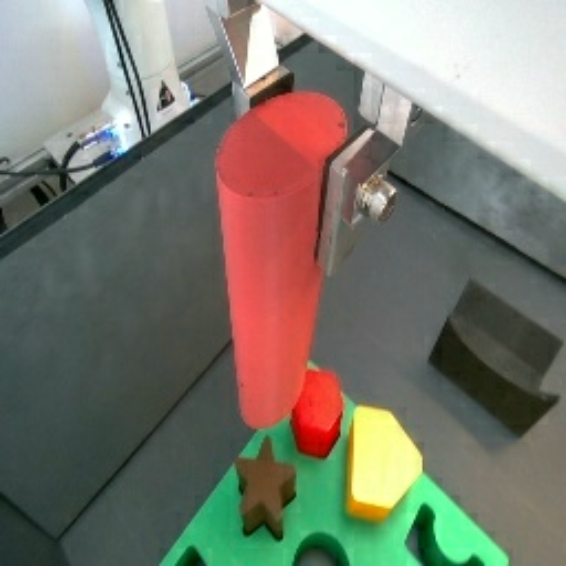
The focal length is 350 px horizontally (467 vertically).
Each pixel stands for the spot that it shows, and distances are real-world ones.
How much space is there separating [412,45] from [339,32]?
0.057ft

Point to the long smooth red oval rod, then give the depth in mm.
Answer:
[275,255], 135 mm

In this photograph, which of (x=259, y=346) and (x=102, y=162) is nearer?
(x=259, y=346)

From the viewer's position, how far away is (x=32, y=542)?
0.335m

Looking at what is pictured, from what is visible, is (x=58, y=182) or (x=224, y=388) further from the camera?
(x=58, y=182)

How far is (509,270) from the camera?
53.0cm

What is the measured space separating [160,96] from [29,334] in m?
0.354

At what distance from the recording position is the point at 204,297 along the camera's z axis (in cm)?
45.4

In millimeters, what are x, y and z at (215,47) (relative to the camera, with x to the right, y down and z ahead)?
(-166, -488, 940)

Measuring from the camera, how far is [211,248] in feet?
1.508

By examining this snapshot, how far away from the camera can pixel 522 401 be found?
14.88 inches

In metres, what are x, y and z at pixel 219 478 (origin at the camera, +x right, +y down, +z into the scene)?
(-0.064, 0.165, 0.392)

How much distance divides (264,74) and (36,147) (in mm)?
826

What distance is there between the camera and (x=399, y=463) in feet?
0.976

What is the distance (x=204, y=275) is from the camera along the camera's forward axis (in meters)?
0.454

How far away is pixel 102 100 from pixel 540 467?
96.9 centimetres

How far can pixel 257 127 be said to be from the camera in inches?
5.17

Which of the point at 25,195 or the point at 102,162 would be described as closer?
the point at 102,162
